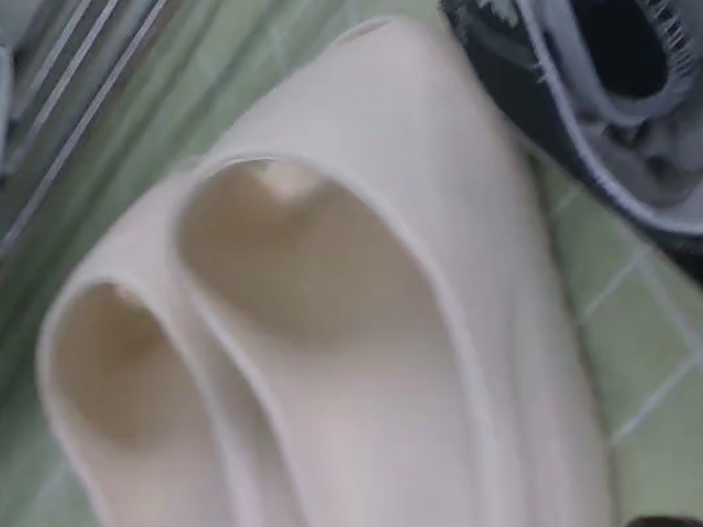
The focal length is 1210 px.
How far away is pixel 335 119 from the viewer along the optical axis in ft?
1.21

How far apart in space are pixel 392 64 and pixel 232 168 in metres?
0.07

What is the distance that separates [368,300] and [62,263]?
39.3cm

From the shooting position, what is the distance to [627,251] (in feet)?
1.11

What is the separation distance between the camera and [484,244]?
1.136ft

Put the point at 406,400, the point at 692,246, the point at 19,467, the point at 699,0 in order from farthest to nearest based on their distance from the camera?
the point at 19,467, the point at 406,400, the point at 699,0, the point at 692,246

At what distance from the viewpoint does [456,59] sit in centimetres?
40.9

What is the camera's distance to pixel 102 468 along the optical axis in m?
0.48

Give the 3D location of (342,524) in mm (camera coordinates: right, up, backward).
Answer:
(-3, -78, -356)

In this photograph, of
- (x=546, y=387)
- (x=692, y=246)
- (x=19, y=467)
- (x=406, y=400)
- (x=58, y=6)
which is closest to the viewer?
(x=692, y=246)

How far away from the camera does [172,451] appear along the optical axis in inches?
19.28

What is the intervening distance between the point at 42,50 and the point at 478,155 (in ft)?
1.61

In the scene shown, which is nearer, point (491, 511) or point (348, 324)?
point (491, 511)

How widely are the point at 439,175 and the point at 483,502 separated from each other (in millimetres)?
105

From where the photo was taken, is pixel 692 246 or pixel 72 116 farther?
pixel 72 116

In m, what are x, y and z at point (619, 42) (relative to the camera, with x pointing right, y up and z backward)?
(0.062, 0.051, -0.286)

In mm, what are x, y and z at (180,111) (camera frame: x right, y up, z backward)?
(-95, 84, -669)

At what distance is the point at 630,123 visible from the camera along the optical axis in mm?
288

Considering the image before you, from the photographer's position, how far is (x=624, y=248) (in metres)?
0.34

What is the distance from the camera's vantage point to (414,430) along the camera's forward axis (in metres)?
0.36

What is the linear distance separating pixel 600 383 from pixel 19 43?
0.59m

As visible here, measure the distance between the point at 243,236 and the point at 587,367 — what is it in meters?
0.13
